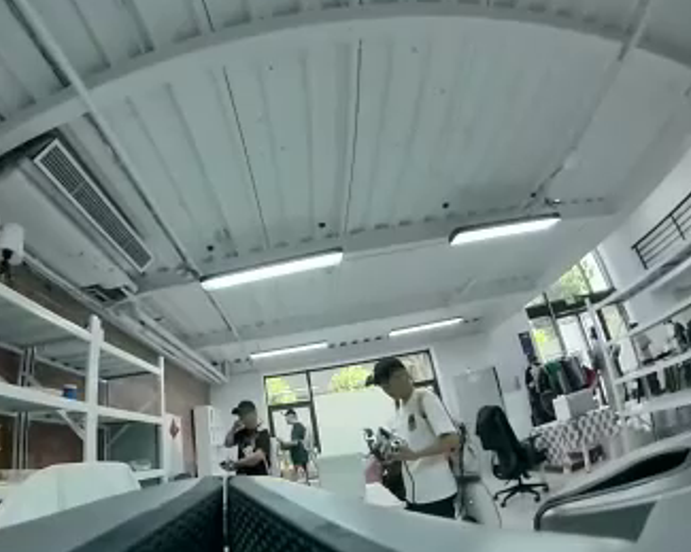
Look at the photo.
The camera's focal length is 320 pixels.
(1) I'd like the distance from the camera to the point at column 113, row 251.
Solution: about 1.93m
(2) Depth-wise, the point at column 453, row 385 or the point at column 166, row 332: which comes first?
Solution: the point at column 166, row 332
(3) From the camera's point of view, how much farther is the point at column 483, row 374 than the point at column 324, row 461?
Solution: about 4.38m
